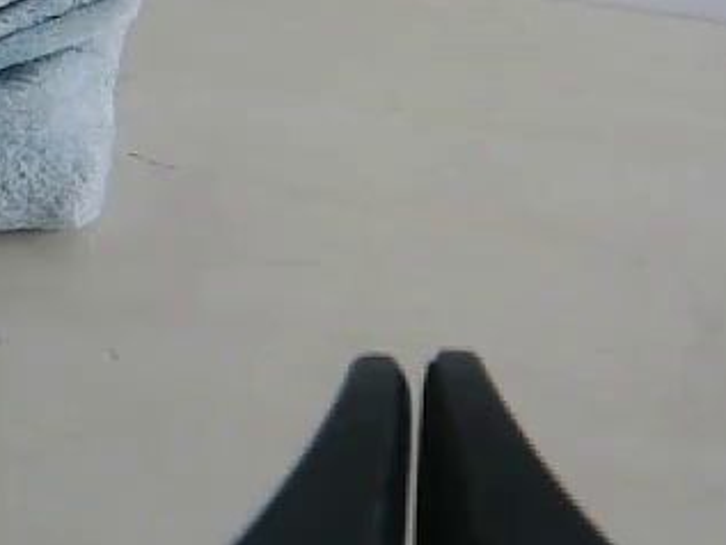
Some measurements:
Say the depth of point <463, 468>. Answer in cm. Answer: About 9.4 cm from the camera.
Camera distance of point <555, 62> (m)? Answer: Close to 0.591 m.
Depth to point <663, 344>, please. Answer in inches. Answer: Maybe 16.4 in.
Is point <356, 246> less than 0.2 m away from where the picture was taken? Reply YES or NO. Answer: NO
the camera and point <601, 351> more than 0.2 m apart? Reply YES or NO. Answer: YES
